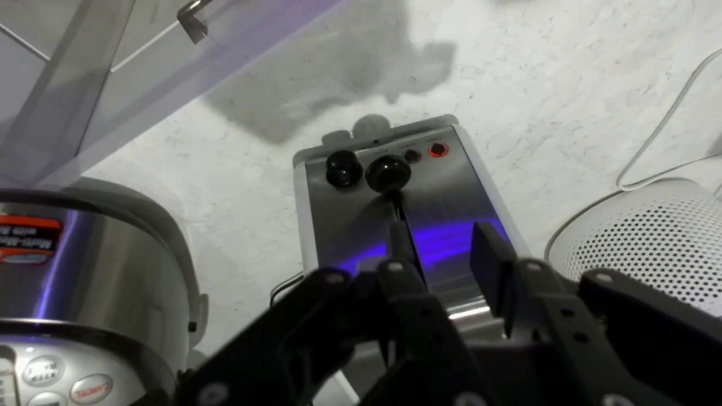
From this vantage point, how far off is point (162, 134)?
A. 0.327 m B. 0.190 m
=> A. 0.327 m
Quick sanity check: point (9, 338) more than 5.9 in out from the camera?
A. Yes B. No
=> A. Yes
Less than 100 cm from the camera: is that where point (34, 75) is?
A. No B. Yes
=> B. Yes
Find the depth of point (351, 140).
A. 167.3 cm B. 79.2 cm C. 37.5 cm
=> C. 37.5 cm
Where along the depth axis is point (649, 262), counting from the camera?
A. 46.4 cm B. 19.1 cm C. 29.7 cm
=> A. 46.4 cm
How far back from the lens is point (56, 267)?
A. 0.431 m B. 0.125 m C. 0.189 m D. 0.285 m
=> D. 0.285 m
